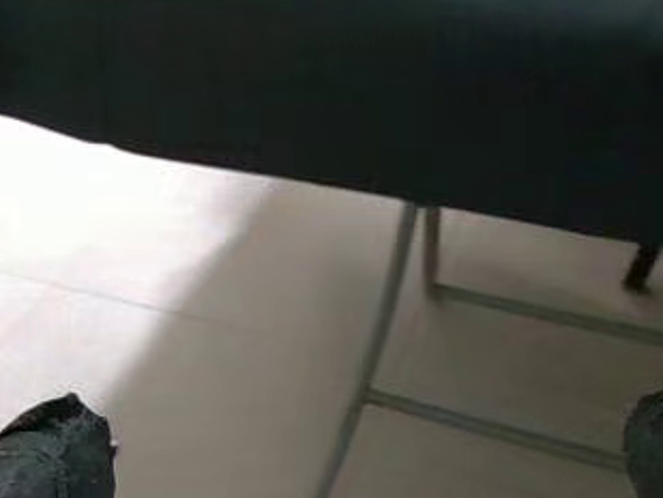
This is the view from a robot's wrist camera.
is the spot at pixel (385, 312) nearer to camera compared to the spot at pixel (86, 453)
(yes/no)

No

What's farther from the viewpoint: the spot at pixel (26, 492) or the spot at pixel (101, 453)?

The spot at pixel (101, 453)

how far is the spot at pixel (385, 312) from the spot at pixel (86, 453) in real life
[inches]

30.8 inches

